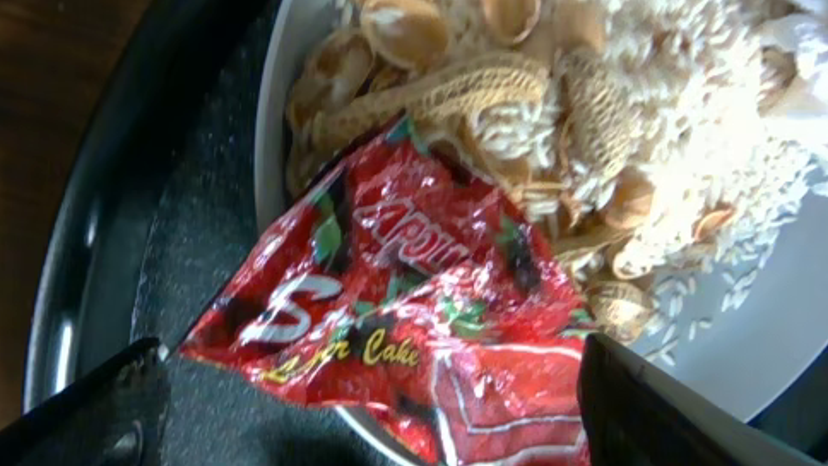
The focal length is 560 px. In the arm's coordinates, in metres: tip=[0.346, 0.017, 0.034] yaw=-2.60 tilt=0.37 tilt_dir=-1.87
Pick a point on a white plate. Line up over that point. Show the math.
White plate: at (755, 350)
Where the gripper would land: (360, 341)
Error right in the image ≈ 0.131 m
Error up in the image ≈ -0.037 m
Image right, in the arm's axes = (cos(yaw), sin(yaw)) = (cos(-2.60), sin(-2.60)) = (-0.857, -0.516)
Image up, in the arm's axes = (-sin(yaw), cos(yaw)) = (0.516, -0.857)
Move = error right × image right + error up × image up = 0.131 × (-0.857, -0.516) + (-0.037) × (0.516, -0.857) = (-0.131, -0.036) m
Target = tip + move = (0.346, 0.017) + (-0.131, -0.036) = (0.215, -0.019) m
Distance to move = √((-0.131)² + (-0.036)²) = 0.136 m
Already lined up (within 0.02 m)? 0.136 ≥ 0.02, so no
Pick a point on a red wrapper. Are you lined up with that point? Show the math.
Red wrapper: at (397, 307)
Where the gripper would land: (360, 341)
Error right in the image ≈ 0.007 m
Error up in the image ≈ 0.006 m
Image right, in the arm's axes = (cos(yaw), sin(yaw)) = (cos(-2.60), sin(-2.60)) = (-0.857, -0.516)
Image up, in the arm's axes = (-sin(yaw), cos(yaw)) = (0.516, -0.857)
Move = error right × image right + error up × image up = 0.007 × (-0.857, -0.516) + 0.006 × (0.516, -0.857) = (-0.003, -0.009) m
Target = tip + move = (0.346, 0.017) + (-0.003, -0.009) = (0.343, 0.008) m
Distance to move = √((-0.003)² + (-0.009)²) = 0.009 m
Lined up (within 0.02 m)? 0.009 < 0.02, so yes
